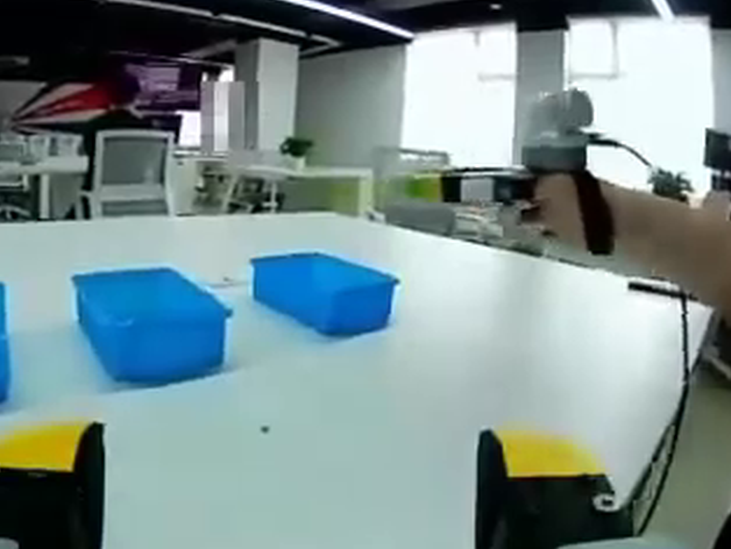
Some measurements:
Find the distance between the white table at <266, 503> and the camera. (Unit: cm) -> approx. 26.3 cm
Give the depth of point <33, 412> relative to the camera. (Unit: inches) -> approx. 11.4 in
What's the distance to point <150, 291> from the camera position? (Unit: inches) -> approx. 20.1 in
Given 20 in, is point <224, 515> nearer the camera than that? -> yes
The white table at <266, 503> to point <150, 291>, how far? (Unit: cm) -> approx. 32.8 cm
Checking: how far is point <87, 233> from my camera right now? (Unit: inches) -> approx. 34.7 in
